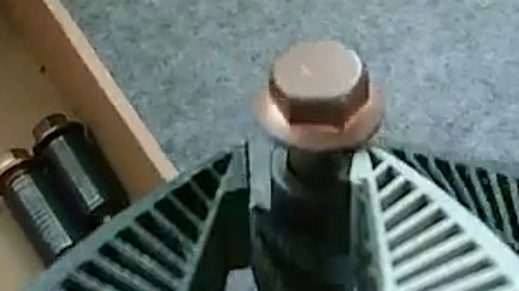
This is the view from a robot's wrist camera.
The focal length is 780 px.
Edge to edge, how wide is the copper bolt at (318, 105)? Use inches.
0.7 in
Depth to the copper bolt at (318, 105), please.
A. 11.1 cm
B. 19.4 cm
A.
